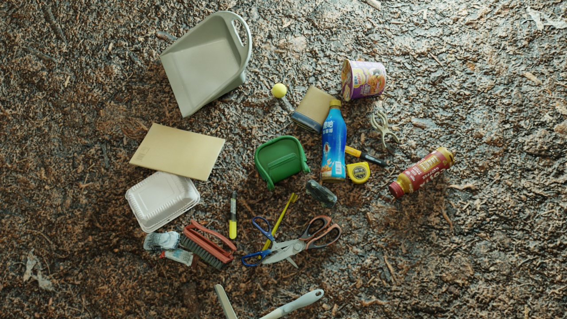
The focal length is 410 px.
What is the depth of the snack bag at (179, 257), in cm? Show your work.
Edges: (162, 251), (197, 263)
Real size across the line of sight ≈ 9.5 cm
Size in pixels = √((197 - 162)² + (263 - 251)²) = 37 px
Distance from the camera = focal length · real size / size in pixels = 410 · 9.5 / 37 = 105.3 cm
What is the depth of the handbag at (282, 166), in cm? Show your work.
Edges: (258, 171), (303, 149)
Real size across the line of sight ≈ 13.2 cm
Size in pixels = √((303 - 258)² + (171 - 149)²) = 50 px
Distance from the camera = focal length · real size / size in pixels = 410 · 13.2 / 50 = 108.2 cm
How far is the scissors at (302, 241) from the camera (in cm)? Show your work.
Edges: (264, 264), (336, 223)
Real size across the line of sight ≈ 20.6 cm
Size in pixels = √((336 - 264)² + (264 - 223)²) = 83 px
Distance from the camera = focal length · real size / size in pixels = 410 · 20.6 / 83 = 101.8 cm
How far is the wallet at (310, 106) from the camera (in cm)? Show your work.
Edges: (322, 90), (303, 128)
Real size across the line of sight ≈ 11.5 cm
Size in pixels = √((322 - 303)² + (128 - 90)²) = 42 px
Distance from the camera = focal length · real size / size in pixels = 410 · 11.5 / 42 = 112.3 cm
